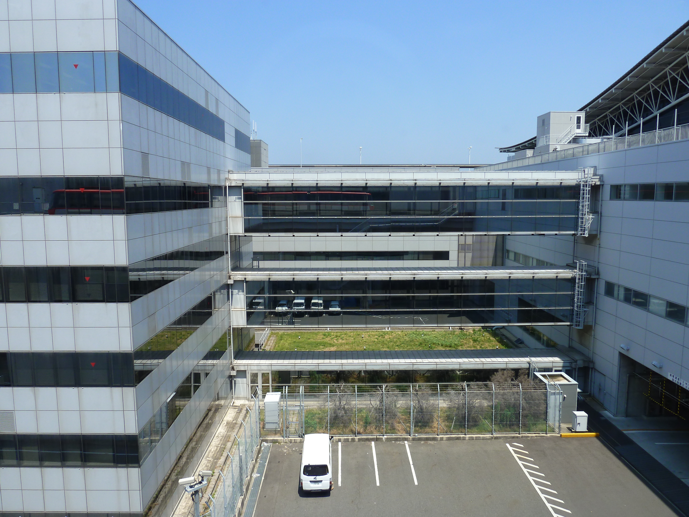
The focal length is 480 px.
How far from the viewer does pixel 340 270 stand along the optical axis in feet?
82.1

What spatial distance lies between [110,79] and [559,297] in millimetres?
23155

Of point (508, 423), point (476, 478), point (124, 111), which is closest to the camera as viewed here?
point (124, 111)

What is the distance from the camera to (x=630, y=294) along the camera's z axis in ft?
72.7

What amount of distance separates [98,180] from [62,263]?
2622mm

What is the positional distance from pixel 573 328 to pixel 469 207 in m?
9.54

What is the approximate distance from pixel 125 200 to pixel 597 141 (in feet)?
104

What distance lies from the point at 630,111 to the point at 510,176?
28359 millimetres

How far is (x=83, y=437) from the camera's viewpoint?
14406mm

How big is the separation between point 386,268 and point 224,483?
1758 cm

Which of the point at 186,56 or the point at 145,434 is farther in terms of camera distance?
the point at 186,56

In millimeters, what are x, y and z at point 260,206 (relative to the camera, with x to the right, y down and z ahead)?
(-4277, -2647, 24422)

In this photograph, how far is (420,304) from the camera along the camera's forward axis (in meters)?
25.5

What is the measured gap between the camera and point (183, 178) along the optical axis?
60.0ft

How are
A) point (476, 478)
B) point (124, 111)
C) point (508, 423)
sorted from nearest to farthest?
1. point (124, 111)
2. point (476, 478)
3. point (508, 423)

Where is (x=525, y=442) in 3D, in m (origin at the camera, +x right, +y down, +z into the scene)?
(7.93, 8.05, 21.08)

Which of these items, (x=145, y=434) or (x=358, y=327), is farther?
(x=358, y=327)

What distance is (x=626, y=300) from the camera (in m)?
22.4

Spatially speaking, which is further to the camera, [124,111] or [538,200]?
[538,200]

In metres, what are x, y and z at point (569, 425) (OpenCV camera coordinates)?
(10.42, 7.72, 22.34)

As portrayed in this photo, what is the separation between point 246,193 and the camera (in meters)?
24.3

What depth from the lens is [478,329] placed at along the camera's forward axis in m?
38.2

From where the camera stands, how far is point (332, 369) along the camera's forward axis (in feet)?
80.1
